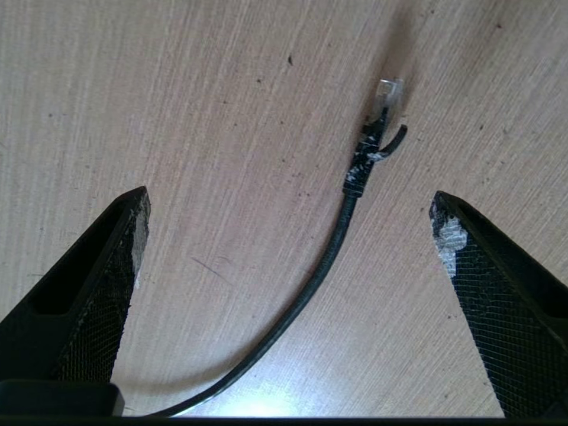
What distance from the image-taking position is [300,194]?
169mm

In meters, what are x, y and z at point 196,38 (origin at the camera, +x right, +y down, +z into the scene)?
(-0.035, -0.068, 0.149)

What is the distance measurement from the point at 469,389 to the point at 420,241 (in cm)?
9.0

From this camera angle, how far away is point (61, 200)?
0.18 m

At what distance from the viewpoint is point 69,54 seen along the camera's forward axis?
15.7 centimetres

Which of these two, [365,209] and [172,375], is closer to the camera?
[365,209]

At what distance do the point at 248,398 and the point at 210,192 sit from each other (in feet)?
0.41

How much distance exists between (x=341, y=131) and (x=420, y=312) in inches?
3.73

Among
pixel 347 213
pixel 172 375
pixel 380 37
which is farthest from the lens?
pixel 172 375

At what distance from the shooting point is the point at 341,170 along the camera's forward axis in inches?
6.43

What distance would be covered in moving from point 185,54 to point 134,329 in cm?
14.8

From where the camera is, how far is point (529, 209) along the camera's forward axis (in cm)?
16.4

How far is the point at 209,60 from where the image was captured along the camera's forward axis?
0.15 m

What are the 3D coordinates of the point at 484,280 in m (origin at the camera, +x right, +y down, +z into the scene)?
(0.048, 0.016, 0.095)

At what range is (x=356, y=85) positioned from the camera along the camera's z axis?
0.15 metres

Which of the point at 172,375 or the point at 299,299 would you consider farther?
the point at 172,375

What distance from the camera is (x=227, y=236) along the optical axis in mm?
180

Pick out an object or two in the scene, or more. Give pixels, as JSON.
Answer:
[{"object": "clear connector", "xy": [388, 94]}]
